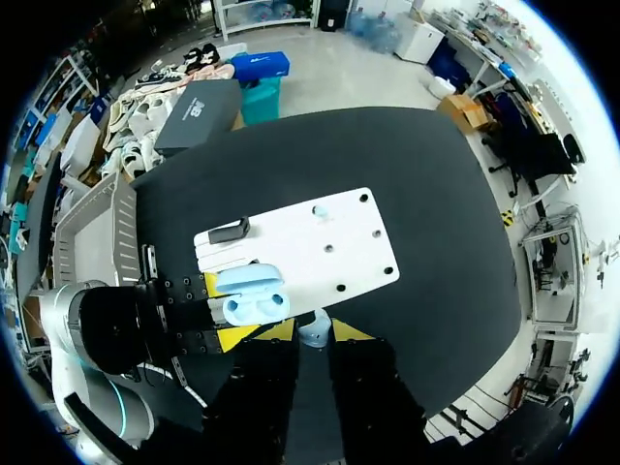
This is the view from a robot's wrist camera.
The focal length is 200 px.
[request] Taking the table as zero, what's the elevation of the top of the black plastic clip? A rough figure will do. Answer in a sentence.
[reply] It reaches 0.04m.
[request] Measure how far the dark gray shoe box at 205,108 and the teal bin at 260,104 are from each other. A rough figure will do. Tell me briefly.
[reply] ~0.55m
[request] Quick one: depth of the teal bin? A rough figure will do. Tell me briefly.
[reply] Estimated at 0.91m.
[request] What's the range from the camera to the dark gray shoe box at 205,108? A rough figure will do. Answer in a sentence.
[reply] It's roughly 0.48m from the lens.
